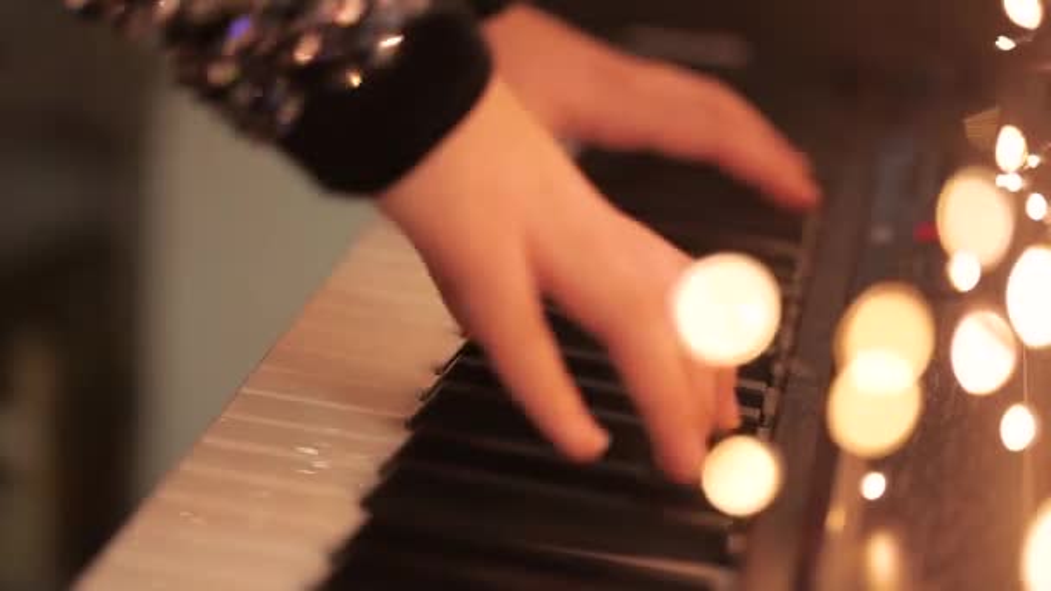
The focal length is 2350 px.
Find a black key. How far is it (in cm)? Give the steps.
Position in the image: (538, 514)
Opposite edges: (375, 489), (725, 545)
Size in the image = √((725 − 375)² + (545 − 489)²) = 354 px
Actual size ≈ 8.5 cm
Depth = focal length × actual size / size in the image = 2350 × 8.5 / 354 = 56.4 cm
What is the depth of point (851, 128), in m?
0.83
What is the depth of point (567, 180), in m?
0.59
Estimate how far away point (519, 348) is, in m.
0.57
